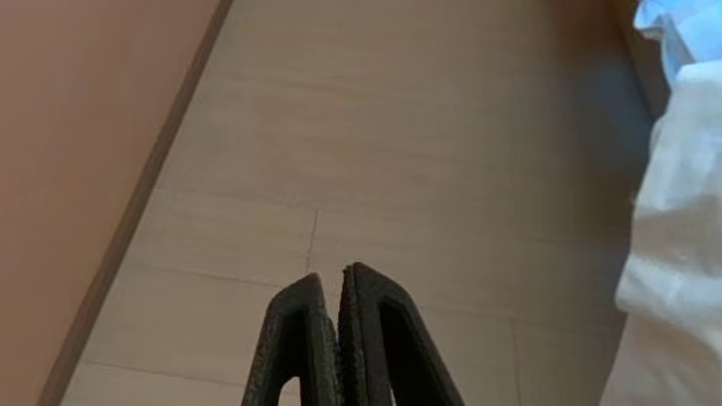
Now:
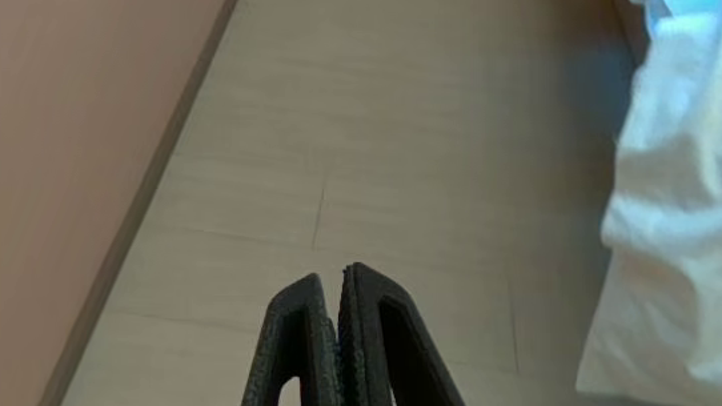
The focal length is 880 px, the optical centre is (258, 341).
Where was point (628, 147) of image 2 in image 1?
[646, 206]
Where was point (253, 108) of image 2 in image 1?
[242, 134]
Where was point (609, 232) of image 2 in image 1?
[624, 295]
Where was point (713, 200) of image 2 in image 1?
out of view
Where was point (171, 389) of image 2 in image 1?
out of view
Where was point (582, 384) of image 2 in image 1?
out of view
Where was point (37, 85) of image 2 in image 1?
out of view
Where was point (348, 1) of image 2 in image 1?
[341, 18]
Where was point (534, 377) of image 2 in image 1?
out of view
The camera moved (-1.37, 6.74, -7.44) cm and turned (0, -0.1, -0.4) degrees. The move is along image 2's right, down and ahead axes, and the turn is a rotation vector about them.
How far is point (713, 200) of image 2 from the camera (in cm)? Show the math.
Match in image 1: out of view, so can't triangulate
Depth by eye ≈ 76.6 cm
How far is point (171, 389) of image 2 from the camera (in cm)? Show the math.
Match in image 1: out of view, so can't triangulate
Depth by eye ≈ 111.4 cm
